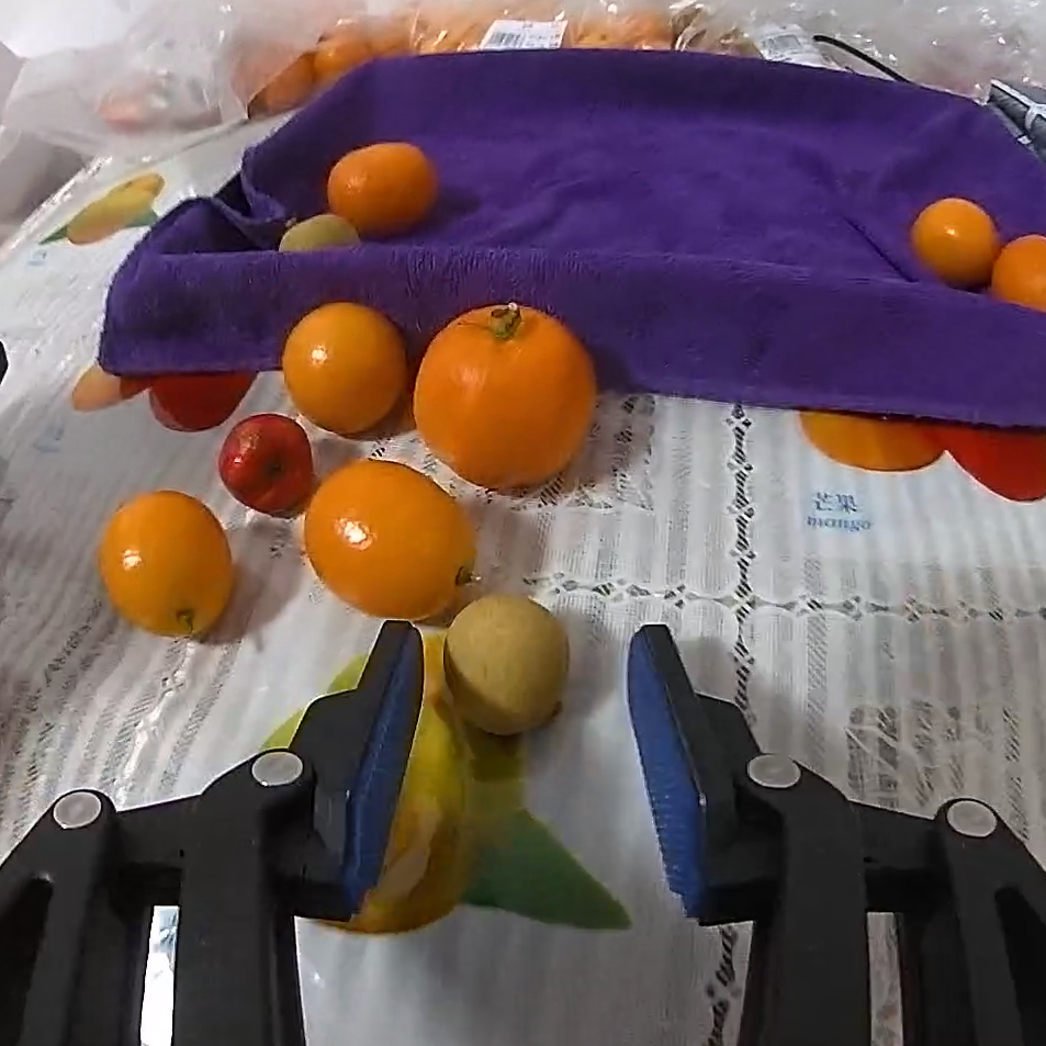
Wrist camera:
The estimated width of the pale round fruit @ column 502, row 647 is 2.2cm.
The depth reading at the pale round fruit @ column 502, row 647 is 11.6cm.
